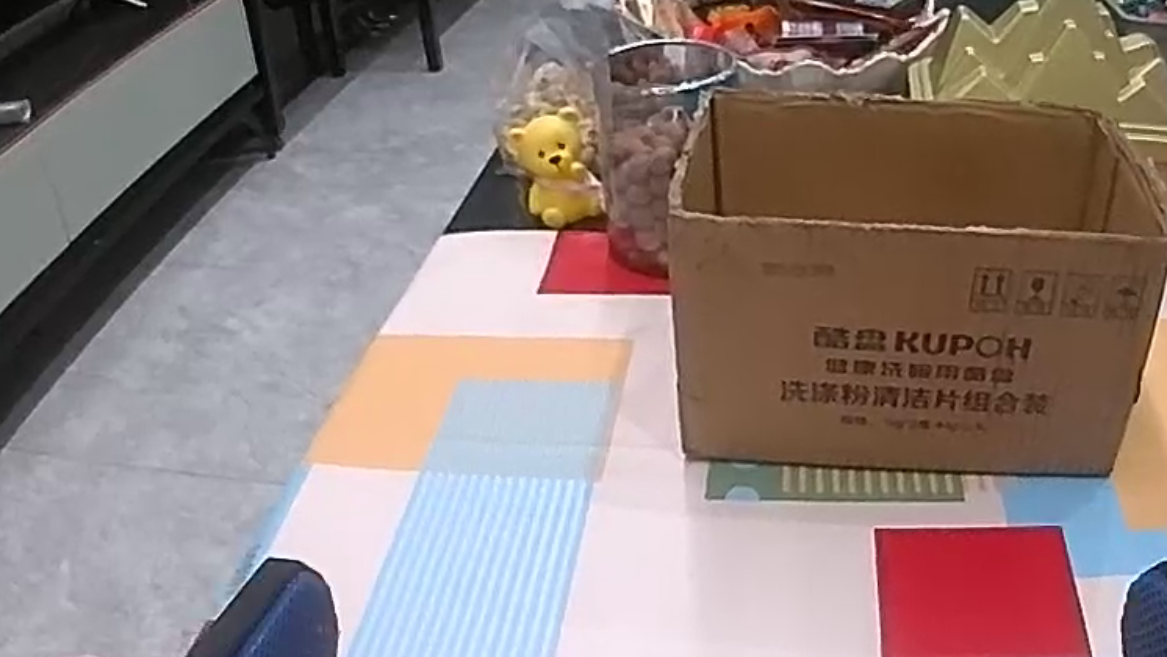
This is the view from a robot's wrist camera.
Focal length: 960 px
how wide the cardboard box seen at (x=909, y=285) is in centimetres?
Answer: 22.8
